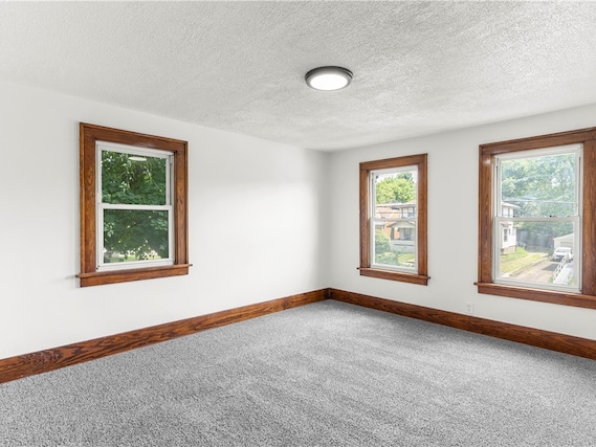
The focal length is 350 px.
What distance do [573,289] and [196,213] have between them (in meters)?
4.02

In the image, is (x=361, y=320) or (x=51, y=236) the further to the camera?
(x=361, y=320)

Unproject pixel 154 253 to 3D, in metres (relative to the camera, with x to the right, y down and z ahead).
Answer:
(-1.57, 0.33, 3.83)

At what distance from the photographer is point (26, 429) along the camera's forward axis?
215 cm

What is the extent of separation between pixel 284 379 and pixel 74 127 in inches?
114

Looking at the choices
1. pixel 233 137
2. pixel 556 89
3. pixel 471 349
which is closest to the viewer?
pixel 556 89

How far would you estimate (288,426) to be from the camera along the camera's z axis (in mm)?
2204

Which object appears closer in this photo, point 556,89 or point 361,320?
point 556,89

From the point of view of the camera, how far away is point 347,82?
2691mm

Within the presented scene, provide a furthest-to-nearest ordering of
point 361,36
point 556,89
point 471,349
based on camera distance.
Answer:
point 471,349, point 556,89, point 361,36

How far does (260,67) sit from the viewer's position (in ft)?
8.33

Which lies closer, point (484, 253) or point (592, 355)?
point (592, 355)

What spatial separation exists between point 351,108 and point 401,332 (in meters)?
2.54

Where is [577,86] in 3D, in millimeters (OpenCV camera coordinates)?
(2272, -1115, 2899)

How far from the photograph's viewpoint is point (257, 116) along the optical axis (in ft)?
12.3

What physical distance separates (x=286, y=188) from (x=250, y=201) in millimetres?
701

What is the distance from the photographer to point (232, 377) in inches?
113

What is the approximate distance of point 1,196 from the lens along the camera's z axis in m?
2.80

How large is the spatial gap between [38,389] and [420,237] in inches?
167

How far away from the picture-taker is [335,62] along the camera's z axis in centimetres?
245

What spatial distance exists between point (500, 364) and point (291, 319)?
2.35 metres

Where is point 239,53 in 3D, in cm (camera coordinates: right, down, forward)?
(-39, -112, 233)

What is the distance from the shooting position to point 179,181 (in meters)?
3.91
